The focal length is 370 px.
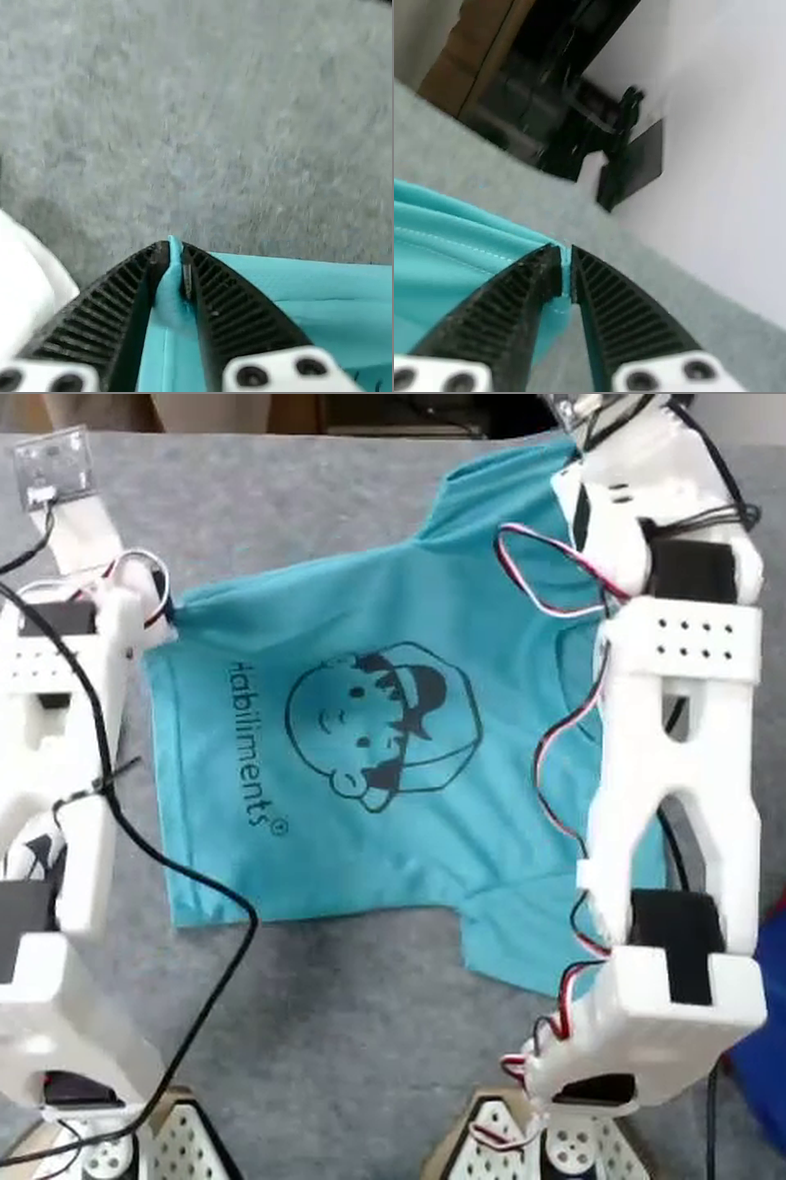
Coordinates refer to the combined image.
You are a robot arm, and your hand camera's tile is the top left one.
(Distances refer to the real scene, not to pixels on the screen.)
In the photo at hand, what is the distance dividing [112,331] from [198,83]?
19.5cm

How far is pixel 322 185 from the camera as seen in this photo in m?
0.239

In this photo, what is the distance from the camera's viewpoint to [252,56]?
10.14 inches

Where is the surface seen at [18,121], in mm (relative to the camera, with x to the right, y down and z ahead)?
(-112, -47, 231)

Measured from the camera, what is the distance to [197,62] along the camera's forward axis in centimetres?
25.3

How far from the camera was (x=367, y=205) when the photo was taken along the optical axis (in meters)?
0.239

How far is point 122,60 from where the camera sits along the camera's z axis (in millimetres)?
248

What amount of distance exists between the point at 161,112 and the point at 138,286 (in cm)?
15.8

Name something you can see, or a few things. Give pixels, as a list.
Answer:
- teal shirt [328, 303]

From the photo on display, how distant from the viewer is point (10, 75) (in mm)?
238

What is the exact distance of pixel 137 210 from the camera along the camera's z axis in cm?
22.5

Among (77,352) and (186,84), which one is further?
(186,84)

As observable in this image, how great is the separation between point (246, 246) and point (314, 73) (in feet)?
0.429

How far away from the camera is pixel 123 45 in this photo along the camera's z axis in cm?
25.1

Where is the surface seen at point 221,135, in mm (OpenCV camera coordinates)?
(17, -39, 241)

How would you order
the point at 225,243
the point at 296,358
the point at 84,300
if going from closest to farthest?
the point at 296,358
the point at 84,300
the point at 225,243

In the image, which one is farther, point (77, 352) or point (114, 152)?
point (114, 152)

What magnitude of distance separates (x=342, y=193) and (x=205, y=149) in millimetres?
92
